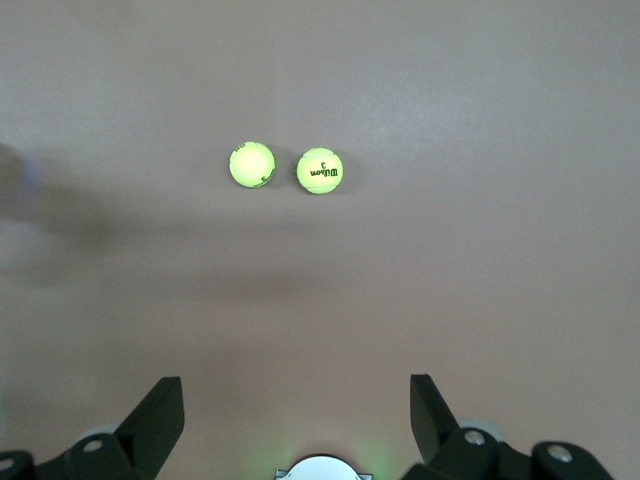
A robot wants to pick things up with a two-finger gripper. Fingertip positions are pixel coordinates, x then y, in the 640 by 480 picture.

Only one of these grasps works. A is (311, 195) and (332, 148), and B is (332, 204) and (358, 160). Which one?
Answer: A

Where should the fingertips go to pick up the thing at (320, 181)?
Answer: [[308, 143], [331, 197]]

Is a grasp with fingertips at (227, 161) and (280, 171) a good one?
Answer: Yes

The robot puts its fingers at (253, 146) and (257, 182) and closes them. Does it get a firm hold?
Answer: No

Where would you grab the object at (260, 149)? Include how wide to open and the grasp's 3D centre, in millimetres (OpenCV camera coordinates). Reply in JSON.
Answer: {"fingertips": [[252, 135], [254, 192]], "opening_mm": 85, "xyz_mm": [-104, -117, 587]}

